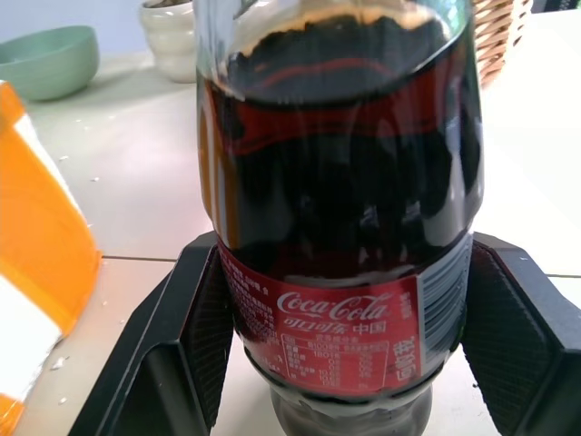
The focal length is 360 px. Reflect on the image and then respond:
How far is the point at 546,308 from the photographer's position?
0.194 ft

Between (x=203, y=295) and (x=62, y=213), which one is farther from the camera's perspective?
(x=62, y=213)

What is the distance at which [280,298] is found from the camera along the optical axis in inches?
2.30

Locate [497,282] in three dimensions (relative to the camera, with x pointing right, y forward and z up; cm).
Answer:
(4.0, 6.7, -1.2)

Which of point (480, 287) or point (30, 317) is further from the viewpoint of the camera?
point (30, 317)

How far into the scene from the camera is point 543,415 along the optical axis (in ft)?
0.194

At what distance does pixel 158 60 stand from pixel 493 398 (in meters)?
0.429

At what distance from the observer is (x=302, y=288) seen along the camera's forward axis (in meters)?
0.056

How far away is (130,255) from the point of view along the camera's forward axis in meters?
0.199

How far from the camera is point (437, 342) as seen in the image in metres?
0.063

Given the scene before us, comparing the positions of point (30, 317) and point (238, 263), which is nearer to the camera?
point (238, 263)

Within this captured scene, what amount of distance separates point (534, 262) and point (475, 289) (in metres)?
0.012

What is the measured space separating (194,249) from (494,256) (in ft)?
0.198

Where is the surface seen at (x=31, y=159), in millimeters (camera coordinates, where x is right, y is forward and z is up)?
(-109, 152, 25)

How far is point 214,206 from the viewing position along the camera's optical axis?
6.2 centimetres

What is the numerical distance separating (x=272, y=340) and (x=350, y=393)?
0.017 metres

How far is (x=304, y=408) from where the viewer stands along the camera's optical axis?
0.078 metres

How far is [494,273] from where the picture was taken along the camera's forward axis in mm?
68

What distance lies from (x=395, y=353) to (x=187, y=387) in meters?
0.036

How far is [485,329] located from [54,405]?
158 mm

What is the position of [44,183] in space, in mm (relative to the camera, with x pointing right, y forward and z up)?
(-107, 157, 15)
